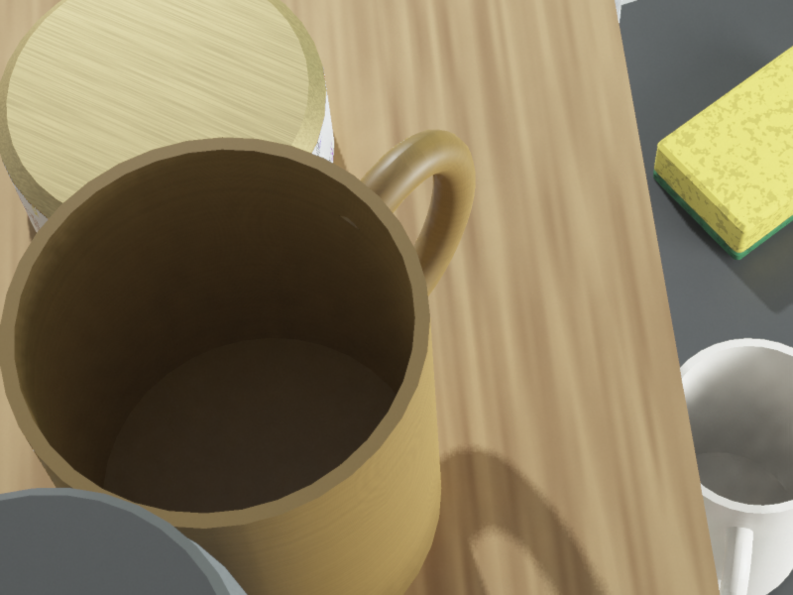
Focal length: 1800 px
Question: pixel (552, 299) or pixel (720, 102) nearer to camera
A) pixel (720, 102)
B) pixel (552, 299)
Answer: B

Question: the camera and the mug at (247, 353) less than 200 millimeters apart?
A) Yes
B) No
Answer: B

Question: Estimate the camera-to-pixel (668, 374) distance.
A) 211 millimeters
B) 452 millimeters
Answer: B

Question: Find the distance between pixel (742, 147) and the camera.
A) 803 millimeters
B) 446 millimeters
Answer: A

